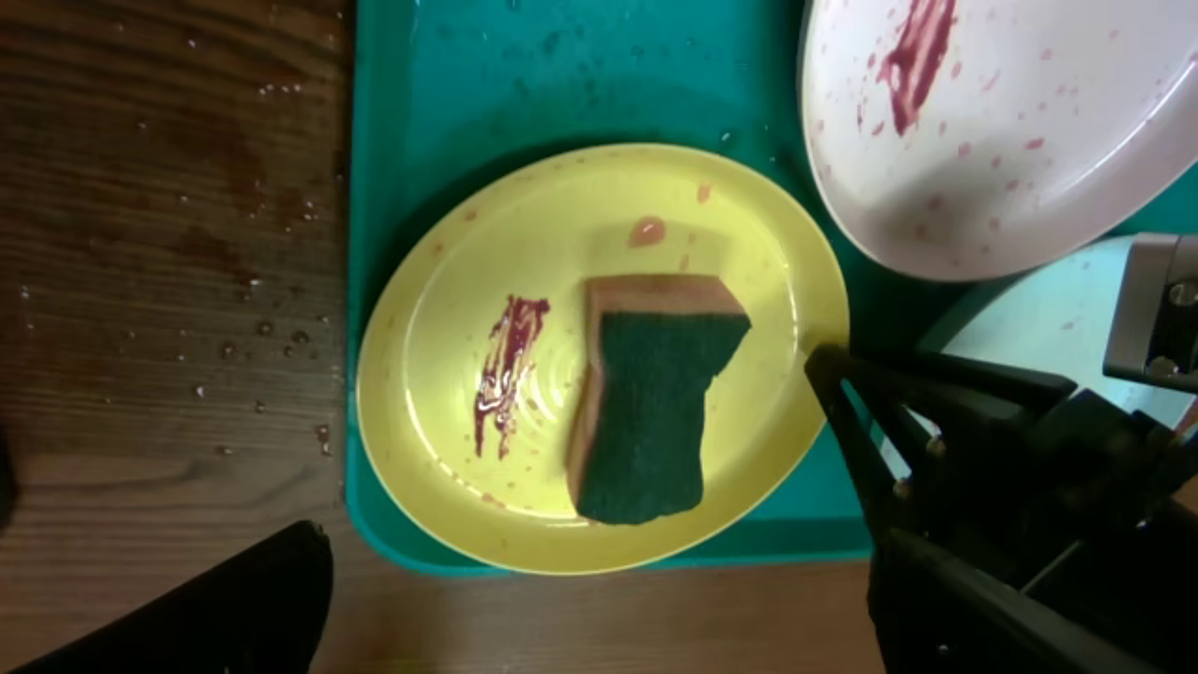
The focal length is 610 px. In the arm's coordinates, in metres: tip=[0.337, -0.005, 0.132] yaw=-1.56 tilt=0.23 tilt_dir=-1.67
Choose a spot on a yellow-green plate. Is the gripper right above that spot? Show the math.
Yellow-green plate: pixel (534, 234)
Spot straight below the gripper: (511, 262)
Error right in the image: about 0.008 m
Error up in the image: about 0.009 m
Image right, in the arm's axes = (cos(yaw), sin(yaw)) = (cos(-1.56), sin(-1.56)) = (0.011, -1.000)
Image up, in the arm's axes = (-sin(yaw), cos(yaw)) = (1.000, 0.011)
Move = error right * image right + error up * image up = 0.008 * (0.011, -1.000) + 0.009 * (1.000, 0.011) = (0.009, -0.008) m
New position = tip + move = (0.337, -0.005) + (0.009, -0.008) = (0.346, -0.013) m
Distance to move = sqrt(0.009^2 + (-0.008)^2) = 0.012 m
Lined up (within 0.02 m)? 0.012 < 0.02, so yes
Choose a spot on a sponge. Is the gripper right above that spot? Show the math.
Sponge: pixel (667, 321)
Spot straight below the gripper: (511, 262)
Error right in the image: about 0.048 m
Error up in the image: about -0.016 m
Image right, in the arm's axes = (cos(yaw), sin(yaw)) = (cos(-1.56), sin(-1.56)) = (0.011, -1.000)
Image up, in the arm's axes = (-sin(yaw), cos(yaw)) = (1.000, 0.011)
Move = error right * image right + error up * image up = 0.048 * (0.011, -1.000) + (-0.016) * (1.000, 0.011) = (-0.015, -0.048) m
New position = tip + move = (0.337, -0.005) + (-0.015, -0.048) = (0.322, -0.053) m
Distance to move = sqrt((-0.015)^2 + (-0.048)^2) = 0.050 m
Lined up (within 0.02 m)? 0.050 >= 0.02, so no
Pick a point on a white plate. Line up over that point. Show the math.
White plate: pixel (1051, 137)
Spot straight below the gripper: (511, 262)
Error right in the image: about 0.206 m
Error up in the image: about 0.037 m
Image right, in the arm's axes = (cos(yaw), sin(yaw)) = (cos(-1.56), sin(-1.56)) = (0.011, -1.000)
Image up, in the arm's axes = (-sin(yaw), cos(yaw)) = (1.000, 0.011)
Move = error right * image right + error up * image up = 0.206 * (0.011, -1.000) + 0.037 * (1.000, 0.011) = (0.039, -0.206) m
New position = tip + move = (0.337, -0.005) + (0.039, -0.206) = (0.376, -0.211) m
Distance to move = sqrt(0.039^2 + (-0.206)^2) = 0.210 m
Already lined up (within 0.02 m)? 0.210 >= 0.02, so no
